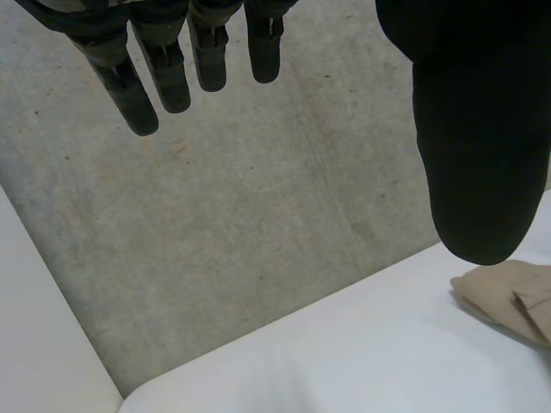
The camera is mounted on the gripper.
Is the point at (521, 310) set back farther from the camera than the point at (309, 298)?
=> No
Is the point at (206, 237) set back farther from the camera than the point at (447, 362)?
=> Yes
What distance separates the point at (282, 63) from the camera? A rough figure will do.
=> About 658 mm
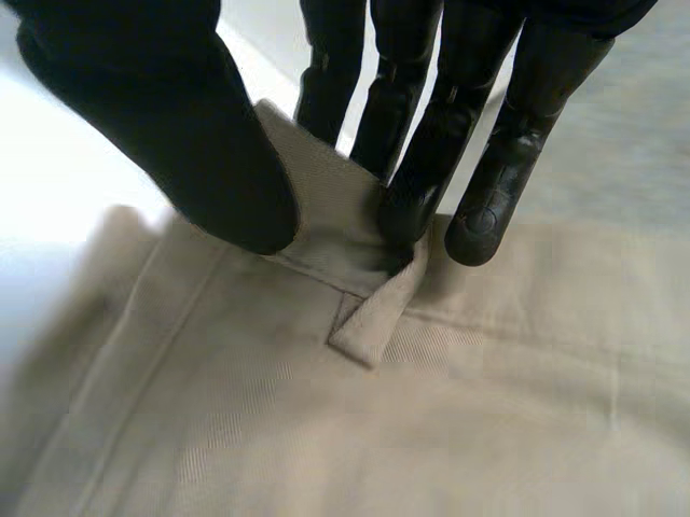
Is the point at (623, 39) set back farther from the camera than the point at (685, 148)?
=> Yes
What distance separates the point at (599, 127) from the camera? A rough figure will do.
=> About 677 mm
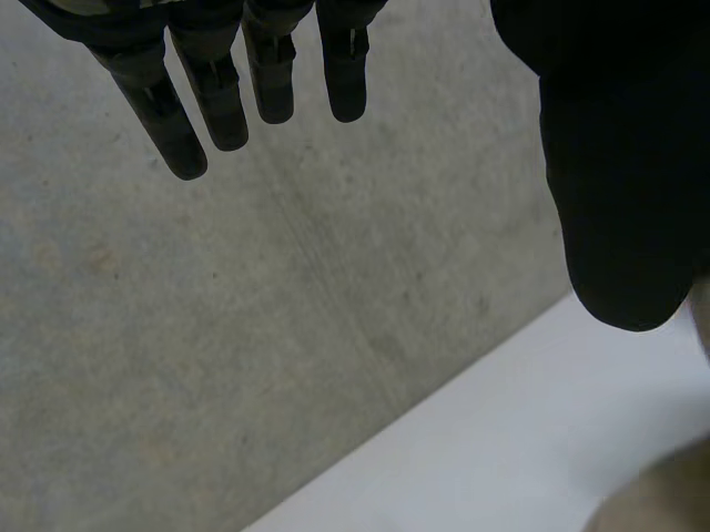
Is the point at (454, 450) set back farther from the camera than the point at (341, 156)?
=> No
What distance separates the point at (395, 207) from the camera? A rough figure will do.
=> About 691 mm
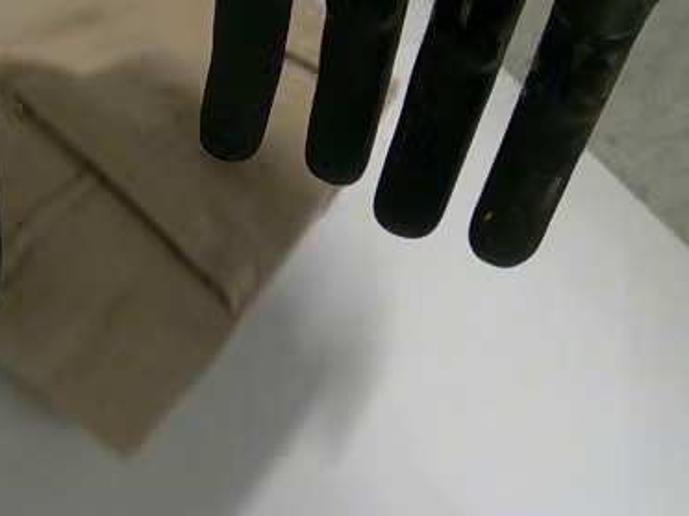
Is the point at (558, 248) set back farther from the camera than the point at (684, 93)?
=> No
What distance separates the point at (621, 130) from the camera? A rough figure will do.
=> About 650 mm
